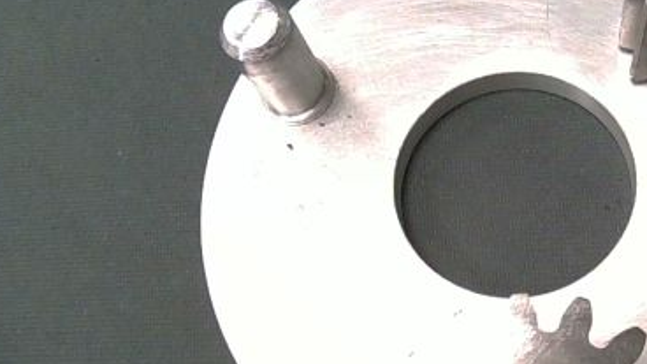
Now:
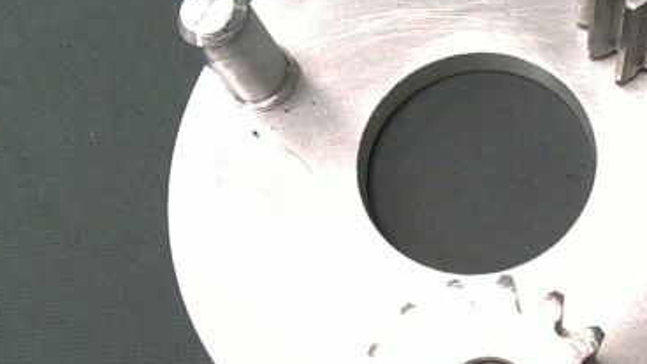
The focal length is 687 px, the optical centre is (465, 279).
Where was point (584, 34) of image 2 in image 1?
[627, 58]
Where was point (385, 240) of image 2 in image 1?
[420, 259]
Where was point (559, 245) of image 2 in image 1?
[599, 275]
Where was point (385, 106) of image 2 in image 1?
[422, 122]
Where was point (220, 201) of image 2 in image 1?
[252, 222]
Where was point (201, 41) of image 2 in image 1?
[243, 55]
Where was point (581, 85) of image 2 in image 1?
[621, 108]
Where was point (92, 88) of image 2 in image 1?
[120, 103]
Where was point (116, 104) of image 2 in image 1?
[145, 120]
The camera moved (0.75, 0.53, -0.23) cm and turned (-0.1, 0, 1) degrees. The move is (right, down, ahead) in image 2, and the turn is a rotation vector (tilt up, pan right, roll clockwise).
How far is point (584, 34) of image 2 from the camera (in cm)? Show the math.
In image 1: (627, 58)
Lens distortion: small
Without the rotation = (627, 58) rotated by (0.1, 0, -1) degrees = (623, 54)
Shift in x = 623 - 584 = 39 px
Pixels from centre = 623 - 465 = 158 px
Depth = (focal length × move right - pixels from centre × move ahead) / shift = (687 × 0.75 - 158 × (-0.23)) / 39 = (515.25 - (-36.34)) / 39 = 551.59 / 39 = 14.1 cm
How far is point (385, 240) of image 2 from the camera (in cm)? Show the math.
In image 1: (420, 259)
Lens distortion: small
Without the rotation = (420, 259) rotated by (0.1, 0, -1) degrees = (420, 259)
Shift in x = 420 - 385 = 35 px
Pixels from centre = 420 - 465 = -45 px
Depth = (focal length × move right - pixels from centre × move ahead) / shift = (687 × 0.75 - (-45) × (-0.23)) / 35 = (515.25 - 10.35) / 35 = 504.9 / 35 = 14.4 cm
